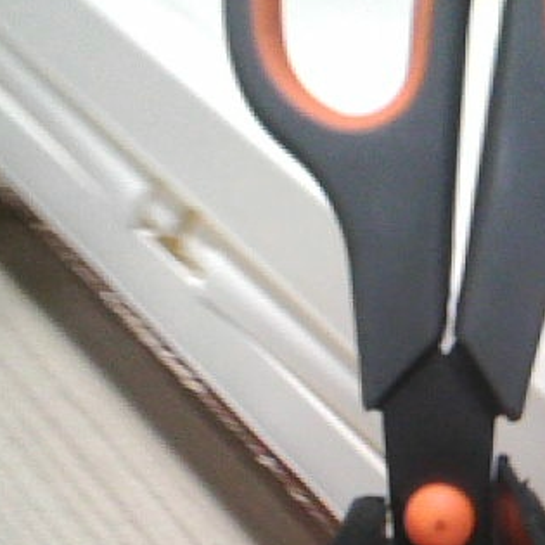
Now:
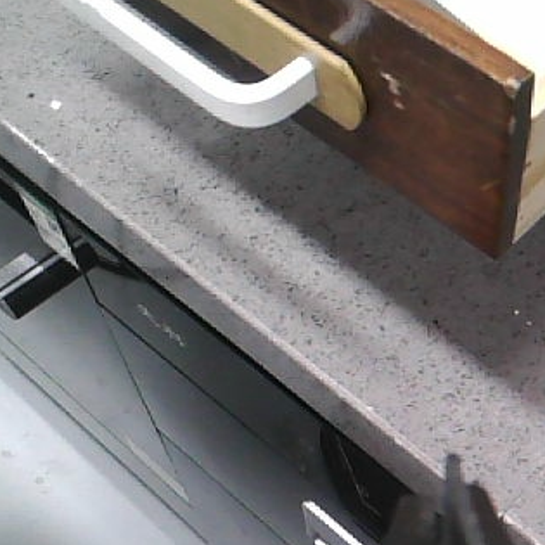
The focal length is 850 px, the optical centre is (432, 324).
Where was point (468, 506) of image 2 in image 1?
on the gripper
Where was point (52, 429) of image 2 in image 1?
out of view
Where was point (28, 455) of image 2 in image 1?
out of view
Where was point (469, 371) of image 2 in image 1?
out of view
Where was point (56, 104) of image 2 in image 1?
out of view
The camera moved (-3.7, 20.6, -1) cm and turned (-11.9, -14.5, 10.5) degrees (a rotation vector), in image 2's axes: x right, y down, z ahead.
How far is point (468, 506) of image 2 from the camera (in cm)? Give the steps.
In image 1: it moves with the camera, so can't triangulate
Depth by eye ≈ 10.8 cm
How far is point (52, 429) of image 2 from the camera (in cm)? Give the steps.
In image 1: out of view, so can't triangulate
Depth by eye ≈ 134.3 cm
